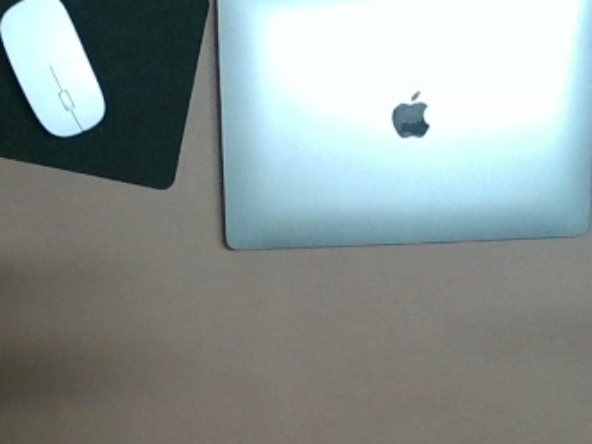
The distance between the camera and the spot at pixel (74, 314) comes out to 57.0 centimeters.
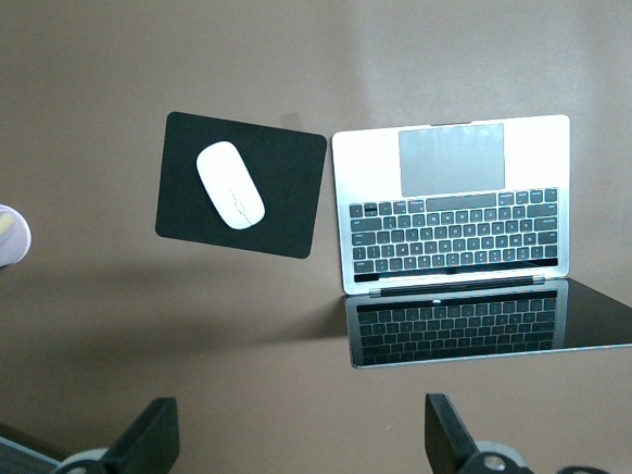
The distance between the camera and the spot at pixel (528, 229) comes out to 54.1 centimeters.
